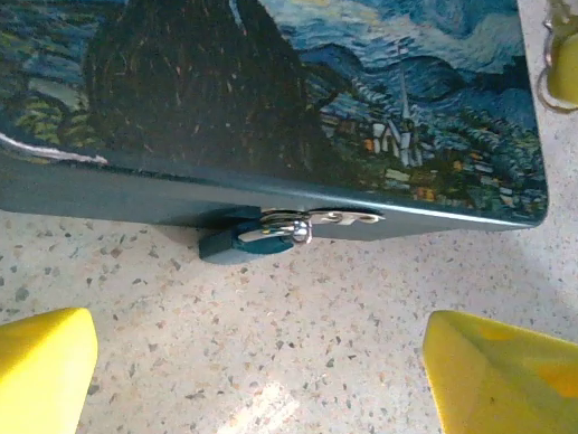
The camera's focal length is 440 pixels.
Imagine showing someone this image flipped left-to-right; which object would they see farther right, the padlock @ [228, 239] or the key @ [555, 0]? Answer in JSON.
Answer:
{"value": "the padlock"}
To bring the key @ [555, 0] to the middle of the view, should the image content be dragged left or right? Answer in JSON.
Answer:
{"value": "left"}
